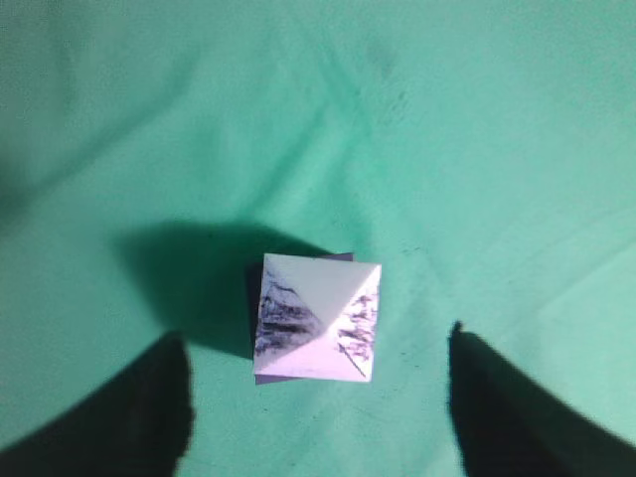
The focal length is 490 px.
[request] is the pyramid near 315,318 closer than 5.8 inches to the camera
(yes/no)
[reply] no
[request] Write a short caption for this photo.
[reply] Small patterned object on cloth
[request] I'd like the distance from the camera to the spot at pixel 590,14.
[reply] 15.4 inches
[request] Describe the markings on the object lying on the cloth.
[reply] It has dark, mottled patches on a pale surface.
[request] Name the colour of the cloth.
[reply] Green
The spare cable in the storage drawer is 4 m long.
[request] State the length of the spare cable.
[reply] 4 m
